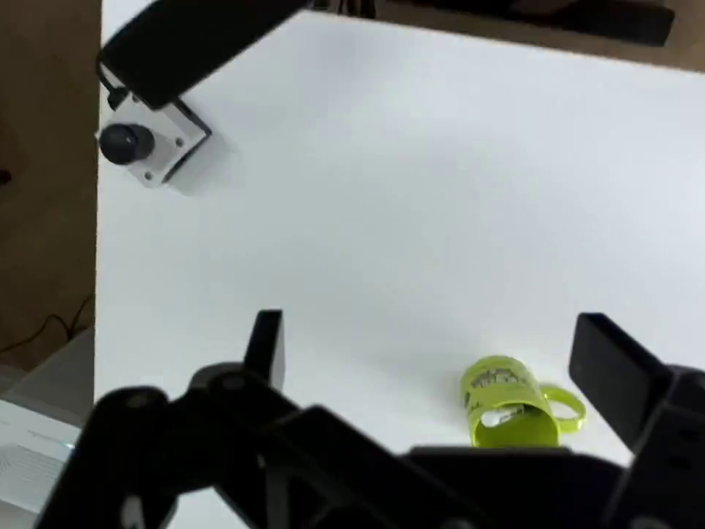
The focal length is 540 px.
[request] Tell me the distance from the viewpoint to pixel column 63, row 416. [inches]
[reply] 38.6 inches
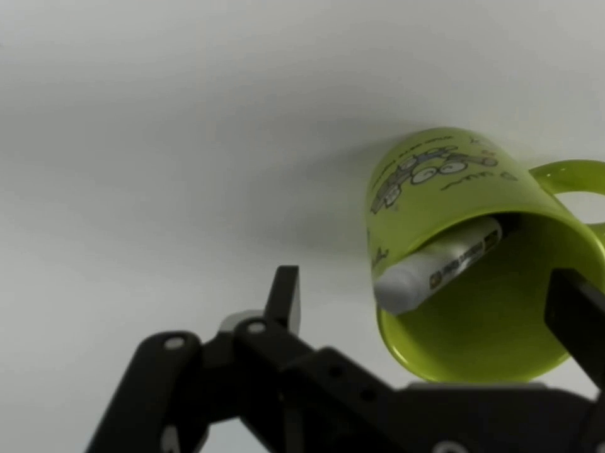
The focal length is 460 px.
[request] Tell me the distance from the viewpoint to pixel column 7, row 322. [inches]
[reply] 12.1 inches
